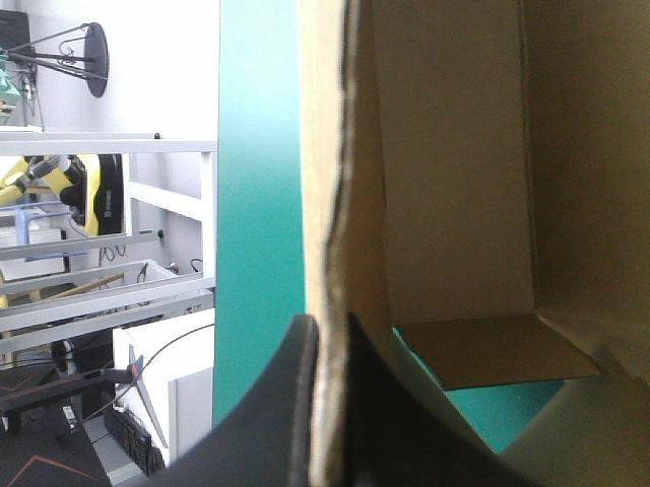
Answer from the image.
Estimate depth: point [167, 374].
1.45 metres
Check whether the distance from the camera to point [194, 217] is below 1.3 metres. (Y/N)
N
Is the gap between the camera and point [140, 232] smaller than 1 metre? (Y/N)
N
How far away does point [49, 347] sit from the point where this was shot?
2.17 metres
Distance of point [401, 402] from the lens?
0.08 metres
